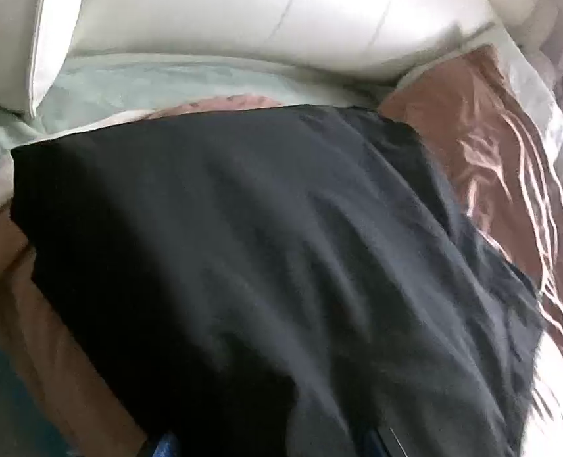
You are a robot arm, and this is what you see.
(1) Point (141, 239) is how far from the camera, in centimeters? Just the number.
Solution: 11.7
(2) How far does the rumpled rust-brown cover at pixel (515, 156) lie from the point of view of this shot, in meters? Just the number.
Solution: 0.677
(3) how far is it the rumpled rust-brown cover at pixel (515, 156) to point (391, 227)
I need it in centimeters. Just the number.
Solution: 62.8
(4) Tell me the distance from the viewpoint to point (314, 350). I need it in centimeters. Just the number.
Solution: 12.5
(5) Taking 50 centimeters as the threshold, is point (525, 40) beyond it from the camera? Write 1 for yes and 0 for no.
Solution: 1
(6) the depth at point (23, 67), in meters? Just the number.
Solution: 0.234
